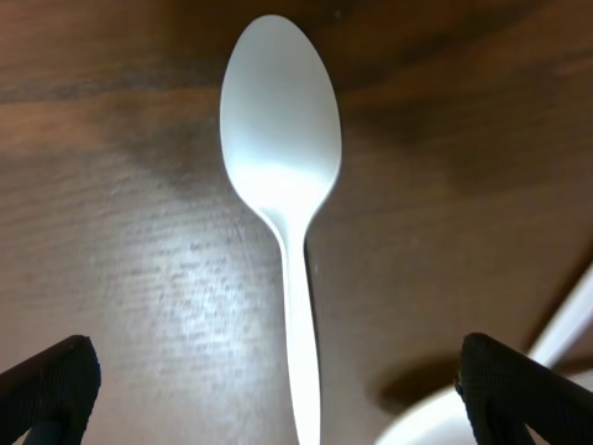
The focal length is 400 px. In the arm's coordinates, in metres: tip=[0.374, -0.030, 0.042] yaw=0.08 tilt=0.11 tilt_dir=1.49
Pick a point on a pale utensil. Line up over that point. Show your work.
Pale utensil: at (435, 424)
Where the gripper would land: (268, 272)
Error right in the picture: about 0.070 m
Error up in the picture: about -0.071 m
Picture right, in the arm's axes = (cos(yaw), sin(yaw)) = (cos(0.08), sin(0.08)) = (0.997, 0.080)
Picture up, in the arm's axes = (-sin(yaw), cos(yaw)) = (-0.080, 0.997)
Move = error right * picture right + error up * picture up = 0.070 * (0.997, 0.080) + (-0.071) * (-0.080, 0.997) = (0.075, -0.065) m
Target = tip + move = (0.374, -0.030) + (0.075, -0.065) = (0.449, -0.095) m
Distance to move = sqrt(0.075^2 + (-0.065)^2) = 0.099 m
Lined up before the move (within 0.02 m)? 0.099 >= 0.02, so no
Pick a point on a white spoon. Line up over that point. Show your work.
White spoon: at (278, 105)
Where the gripper would land: (268, 272)
Error right in the picture: about 0.003 m
Error up in the picture: about 0.057 m
Picture right, in the arm's axes = (cos(yaw), sin(yaw)) = (cos(0.08), sin(0.08)) = (0.997, 0.080)
Picture up, in the arm's axes = (-sin(yaw), cos(yaw)) = (-0.080, 0.997)
Move = error right * picture right + error up * picture up = 0.003 * (0.997, 0.080) + 0.057 * (-0.080, 0.997) = (-0.002, 0.057) m
Target = tip + move = (0.374, -0.030) + (-0.002, 0.057) = (0.372, 0.027) m
Distance to move = sqrt((-0.002)^2 + 0.057^2) = 0.057 m
Lined up before the move (within 0.02 m)? 0.057 >= 0.02, so no
